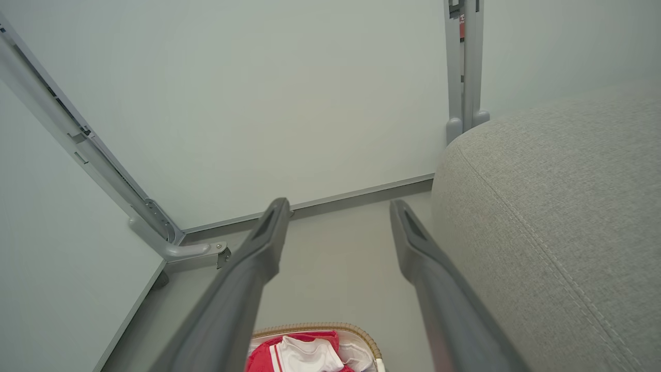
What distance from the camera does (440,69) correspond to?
23.19 inches

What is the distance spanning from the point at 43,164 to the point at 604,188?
98.2 cm

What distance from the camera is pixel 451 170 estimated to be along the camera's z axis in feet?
1.346

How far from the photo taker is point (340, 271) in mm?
703

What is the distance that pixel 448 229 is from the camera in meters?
0.403

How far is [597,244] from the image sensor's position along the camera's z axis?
8.10 inches

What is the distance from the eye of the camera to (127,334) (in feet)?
2.384

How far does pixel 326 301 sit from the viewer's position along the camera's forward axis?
638 mm

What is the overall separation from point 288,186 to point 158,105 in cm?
39.7

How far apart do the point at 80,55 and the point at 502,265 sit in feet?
3.076

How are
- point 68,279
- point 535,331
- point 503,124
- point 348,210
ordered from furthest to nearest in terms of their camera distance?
point 348,210 > point 68,279 > point 503,124 > point 535,331

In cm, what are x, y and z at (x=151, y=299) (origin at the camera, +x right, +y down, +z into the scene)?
(-59.2, 31.2, 82.7)

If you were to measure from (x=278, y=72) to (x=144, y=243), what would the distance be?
2.052ft

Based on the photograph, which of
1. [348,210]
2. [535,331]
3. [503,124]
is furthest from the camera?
[348,210]

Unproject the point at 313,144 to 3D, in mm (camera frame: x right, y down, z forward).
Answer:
(-48, -166, 705)

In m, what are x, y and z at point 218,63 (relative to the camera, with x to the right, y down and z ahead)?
(-0.265, -0.332, 0.594)

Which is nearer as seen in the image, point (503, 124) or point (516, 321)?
point (516, 321)

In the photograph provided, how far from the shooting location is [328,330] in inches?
17.26

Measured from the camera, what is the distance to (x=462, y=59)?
1.895 ft

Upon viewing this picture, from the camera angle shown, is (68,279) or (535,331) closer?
(535,331)

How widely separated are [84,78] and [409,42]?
0.790 meters

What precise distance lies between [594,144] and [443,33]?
16.54 inches
